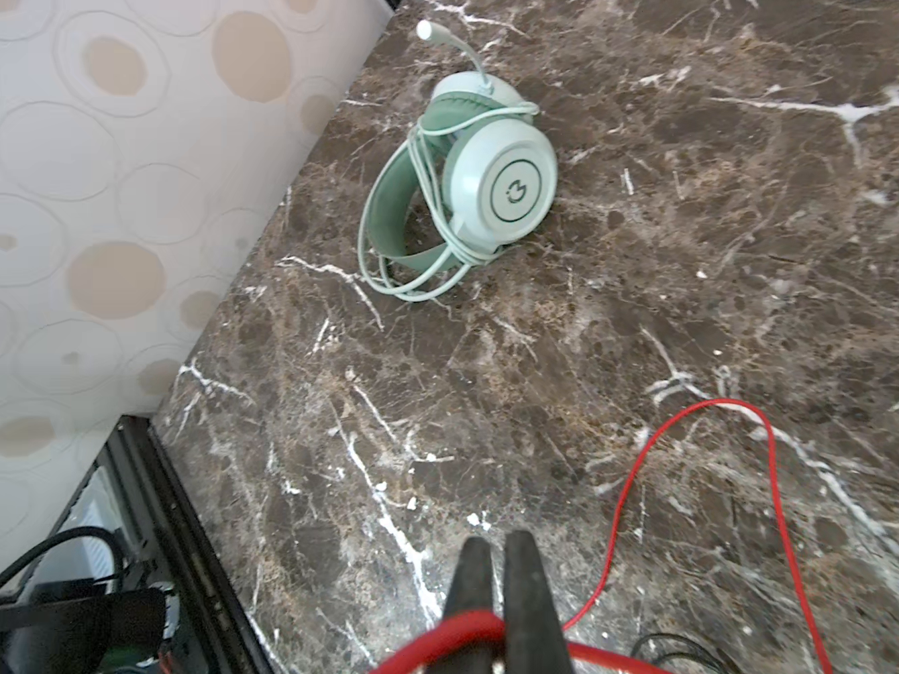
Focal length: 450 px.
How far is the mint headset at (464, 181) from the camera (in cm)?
39.9
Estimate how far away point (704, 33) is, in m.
0.406
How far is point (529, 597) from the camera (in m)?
0.073
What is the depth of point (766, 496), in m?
0.279
